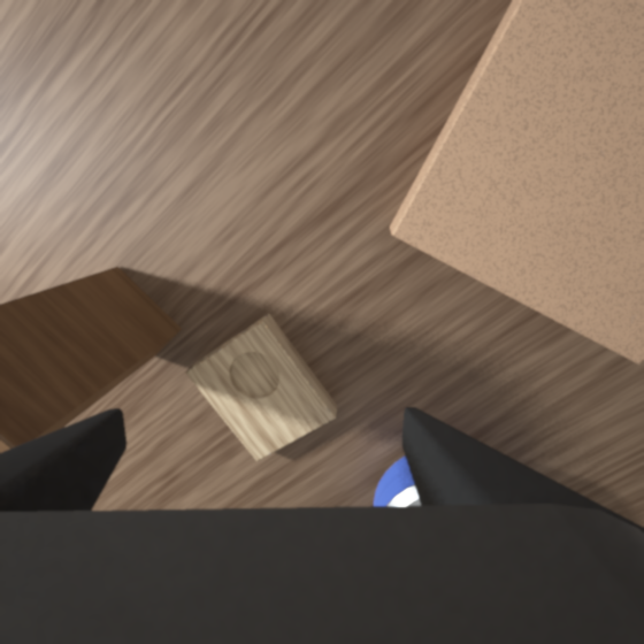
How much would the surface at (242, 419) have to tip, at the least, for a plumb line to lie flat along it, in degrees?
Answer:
Roughly 90°
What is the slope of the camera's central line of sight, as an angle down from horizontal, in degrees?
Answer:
Roughly 70°
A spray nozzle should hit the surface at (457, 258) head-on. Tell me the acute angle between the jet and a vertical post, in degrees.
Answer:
Roughly 1°
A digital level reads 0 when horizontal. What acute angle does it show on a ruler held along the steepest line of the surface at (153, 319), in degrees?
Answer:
Roughly 90°
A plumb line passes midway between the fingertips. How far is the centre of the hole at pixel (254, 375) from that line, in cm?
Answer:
Roughly 4.2 centimeters
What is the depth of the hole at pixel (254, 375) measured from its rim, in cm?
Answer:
Roughly 0.4 centimeters
